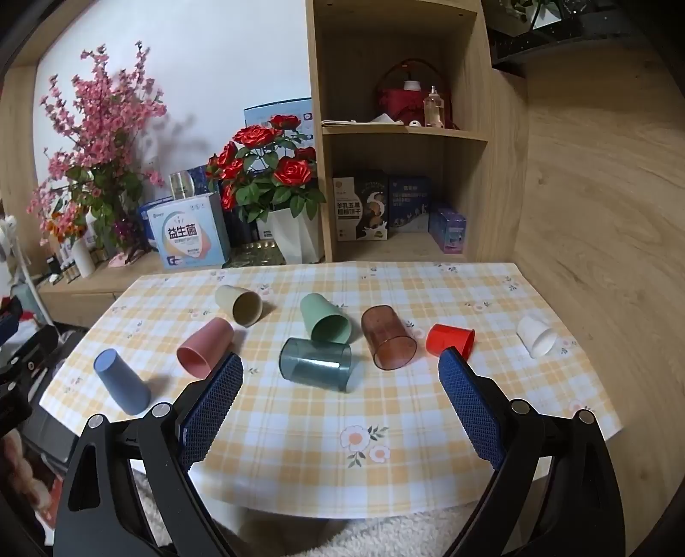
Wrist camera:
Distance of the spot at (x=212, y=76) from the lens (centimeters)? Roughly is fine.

Somewhere near 70cm.

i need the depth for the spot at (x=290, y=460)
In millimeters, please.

It's roughly 273mm from the lens.

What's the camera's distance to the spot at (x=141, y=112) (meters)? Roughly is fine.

That's 0.61m.

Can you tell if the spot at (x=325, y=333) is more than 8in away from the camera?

Yes.

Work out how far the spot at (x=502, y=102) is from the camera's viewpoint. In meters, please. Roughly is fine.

Estimated at 0.44m.

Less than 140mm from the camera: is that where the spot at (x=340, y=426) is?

No.

